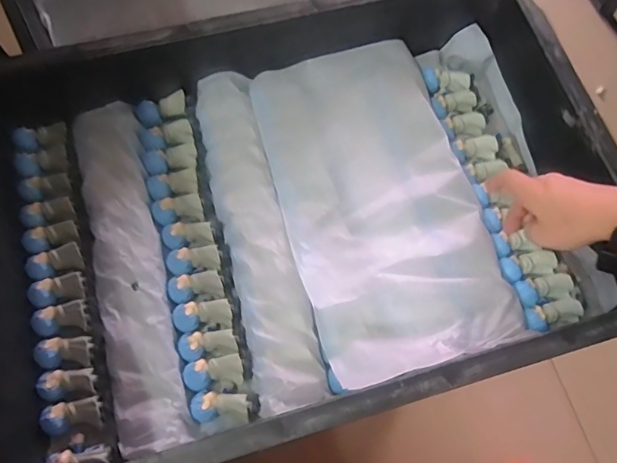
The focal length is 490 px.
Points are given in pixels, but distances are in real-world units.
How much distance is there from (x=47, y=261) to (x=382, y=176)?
0.338 m

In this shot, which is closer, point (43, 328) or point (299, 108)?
point (43, 328)

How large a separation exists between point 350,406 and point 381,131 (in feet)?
0.939

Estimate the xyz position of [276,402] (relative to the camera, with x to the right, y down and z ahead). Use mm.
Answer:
(-26, 145, 411)

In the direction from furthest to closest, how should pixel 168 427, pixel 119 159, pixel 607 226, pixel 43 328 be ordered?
pixel 119 159, pixel 43 328, pixel 168 427, pixel 607 226

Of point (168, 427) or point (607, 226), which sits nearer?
point (607, 226)

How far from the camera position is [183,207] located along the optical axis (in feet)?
1.666

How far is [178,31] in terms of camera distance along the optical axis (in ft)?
1.676

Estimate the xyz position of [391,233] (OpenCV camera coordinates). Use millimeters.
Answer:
(82, 3, 478)

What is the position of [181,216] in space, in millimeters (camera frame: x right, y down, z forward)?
(-129, -15, 515)

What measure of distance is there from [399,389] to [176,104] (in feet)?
1.261

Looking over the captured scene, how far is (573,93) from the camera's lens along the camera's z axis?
1.571 ft

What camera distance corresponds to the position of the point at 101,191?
1.648 ft

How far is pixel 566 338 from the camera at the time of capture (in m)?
0.382

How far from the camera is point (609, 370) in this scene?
0.890 metres

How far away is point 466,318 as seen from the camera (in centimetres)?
44.5

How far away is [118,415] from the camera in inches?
16.88

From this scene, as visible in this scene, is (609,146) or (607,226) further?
(609,146)

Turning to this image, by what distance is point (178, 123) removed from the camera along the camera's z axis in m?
0.540

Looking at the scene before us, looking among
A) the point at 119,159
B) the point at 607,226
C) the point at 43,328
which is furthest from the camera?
the point at 119,159

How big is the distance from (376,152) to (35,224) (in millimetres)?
350

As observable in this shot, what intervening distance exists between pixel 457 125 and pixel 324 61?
0.162 metres

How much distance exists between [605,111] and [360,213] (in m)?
1.026
